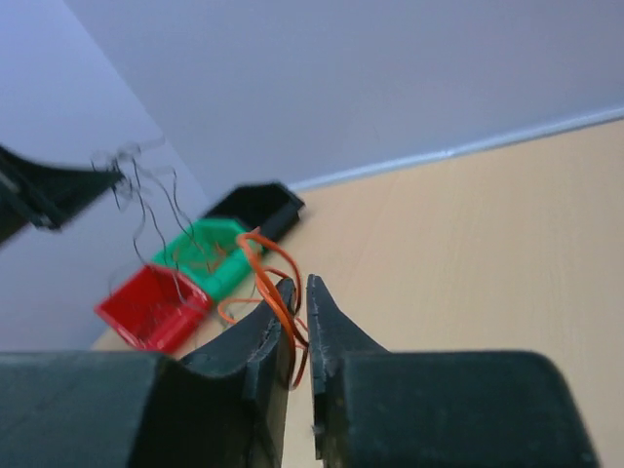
The camera sees the spot at [490, 151] at a depth of 24.3 inches.
Measured from the camera, the spot at [39, 126] is 28.5 inches away.
In the real scene, the spot at [443, 104] and the spot at [472, 280] are separated by 13.8 inches, point to point.
A straight line from the spot at [39, 126] to the spot at [397, 196] would be 26.8 inches long.
The photo places the spot at [397, 196] at a depth of 25.1 inches.
Taking depth into account, the spot at [483, 91] and the spot at [490, 151] are 3.7 inches apart.
